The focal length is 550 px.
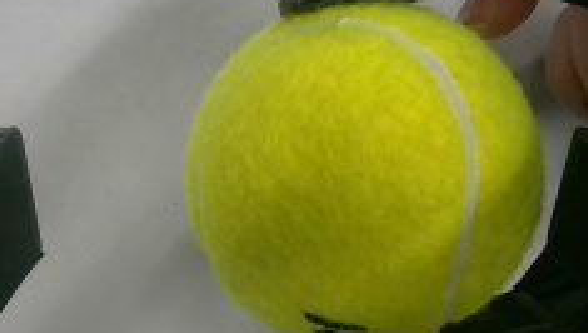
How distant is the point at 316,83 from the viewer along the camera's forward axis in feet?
0.313

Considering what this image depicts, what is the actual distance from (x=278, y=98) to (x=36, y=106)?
91mm

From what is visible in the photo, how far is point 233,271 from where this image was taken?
10.4 cm

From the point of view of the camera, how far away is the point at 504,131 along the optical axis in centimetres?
9.7

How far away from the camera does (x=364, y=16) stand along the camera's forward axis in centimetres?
10.1

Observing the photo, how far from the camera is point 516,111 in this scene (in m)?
0.099

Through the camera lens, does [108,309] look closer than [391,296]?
No

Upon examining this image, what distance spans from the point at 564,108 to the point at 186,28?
0.471 ft

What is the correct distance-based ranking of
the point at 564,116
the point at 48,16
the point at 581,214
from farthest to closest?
1. the point at 564,116
2. the point at 48,16
3. the point at 581,214

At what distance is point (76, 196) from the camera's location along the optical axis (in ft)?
0.520

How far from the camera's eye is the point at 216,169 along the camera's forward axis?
0.331 feet

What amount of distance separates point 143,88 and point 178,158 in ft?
0.078

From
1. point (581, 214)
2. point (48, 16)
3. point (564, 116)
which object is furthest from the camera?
point (564, 116)

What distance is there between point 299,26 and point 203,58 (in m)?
0.070

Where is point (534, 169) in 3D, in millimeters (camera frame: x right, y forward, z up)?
(40, 93, 0)

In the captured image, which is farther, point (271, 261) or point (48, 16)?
point (48, 16)

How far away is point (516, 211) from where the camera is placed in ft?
0.322

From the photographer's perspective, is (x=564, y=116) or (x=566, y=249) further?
(x=564, y=116)

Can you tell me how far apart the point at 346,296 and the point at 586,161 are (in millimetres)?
44

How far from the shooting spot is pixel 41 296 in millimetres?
157

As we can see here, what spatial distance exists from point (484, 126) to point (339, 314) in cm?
4.2

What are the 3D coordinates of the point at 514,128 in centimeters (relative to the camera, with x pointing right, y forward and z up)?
(3.8, 9.6, 0.6)

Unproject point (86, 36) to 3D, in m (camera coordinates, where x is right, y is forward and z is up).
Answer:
(-0.061, 0.157, 0.038)
